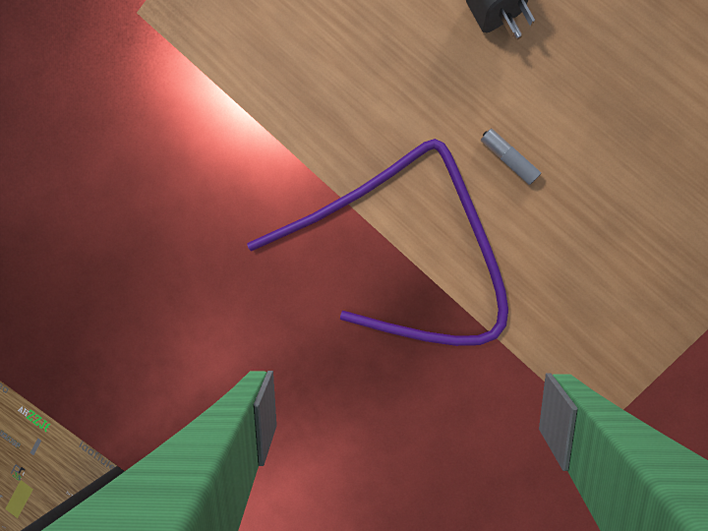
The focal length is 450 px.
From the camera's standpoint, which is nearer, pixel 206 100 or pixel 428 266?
pixel 428 266

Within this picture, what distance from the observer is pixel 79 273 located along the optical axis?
1.163ft

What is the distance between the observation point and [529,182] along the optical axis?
292 millimetres

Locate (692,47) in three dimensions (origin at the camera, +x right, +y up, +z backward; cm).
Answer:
(21.3, 13.7, -28.3)

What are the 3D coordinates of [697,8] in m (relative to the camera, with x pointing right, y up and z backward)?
(0.215, 0.161, -0.282)

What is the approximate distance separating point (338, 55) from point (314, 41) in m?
0.021

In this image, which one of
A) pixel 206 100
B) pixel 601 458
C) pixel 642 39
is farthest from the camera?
pixel 206 100

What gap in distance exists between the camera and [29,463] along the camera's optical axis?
3.542 ft

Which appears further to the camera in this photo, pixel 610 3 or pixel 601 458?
pixel 610 3

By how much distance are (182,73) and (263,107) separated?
0.070 meters

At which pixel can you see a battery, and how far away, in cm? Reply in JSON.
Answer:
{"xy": [510, 156], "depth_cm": 29.1}

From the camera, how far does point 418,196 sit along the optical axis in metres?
0.311

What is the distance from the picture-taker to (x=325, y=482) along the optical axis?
326 mm

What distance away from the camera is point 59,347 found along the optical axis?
35.8cm

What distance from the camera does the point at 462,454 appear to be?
310mm

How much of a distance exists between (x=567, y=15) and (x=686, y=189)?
13.6cm

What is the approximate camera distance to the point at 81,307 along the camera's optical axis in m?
0.355

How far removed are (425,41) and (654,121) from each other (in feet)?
0.515
